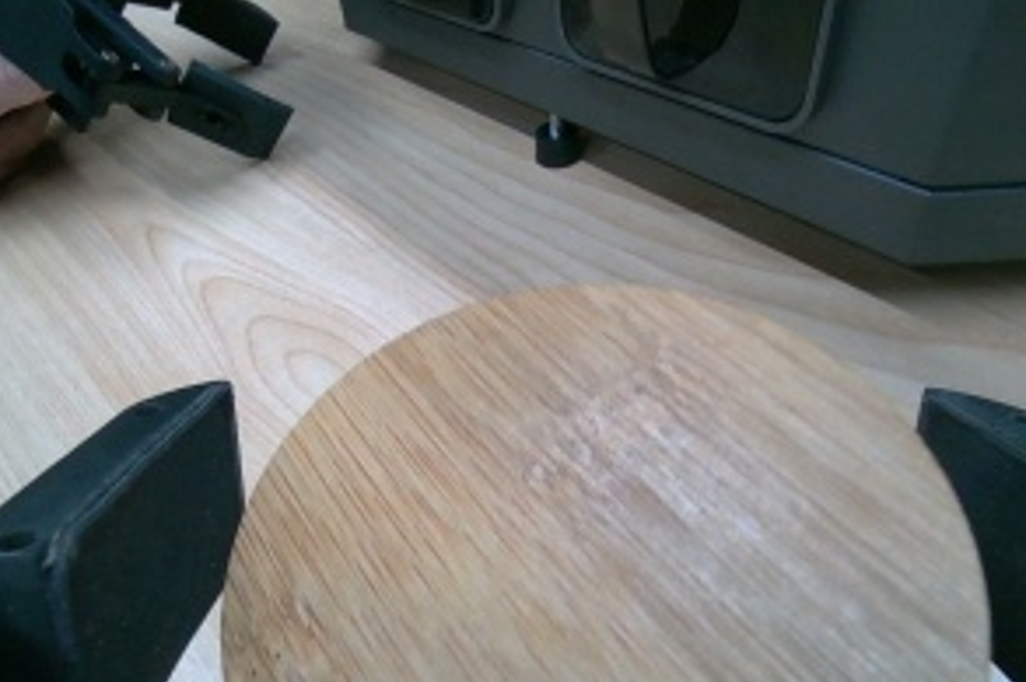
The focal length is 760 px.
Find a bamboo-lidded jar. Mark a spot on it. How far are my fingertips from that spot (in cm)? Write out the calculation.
Where the fingertips would meet: pixel (563, 407), depth: about 11.2 cm
Bamboo-lidded jar: pixel (604, 550), depth: about 6.9 cm
Forward = object depth - fingertip depth = 6.9 - 11.2 = -4.3 cm
Right of the fingertips: about 0.0 cm
Down from the fingertips: about 1.1 cm
Distance = sqrt(forward^2 + right^2 + down^2) = sqrt((-4.3)^2 + 0.0^2 + 1.1^2) = 4.4 cm
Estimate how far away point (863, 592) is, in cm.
6.4
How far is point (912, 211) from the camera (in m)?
0.174
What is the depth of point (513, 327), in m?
0.090
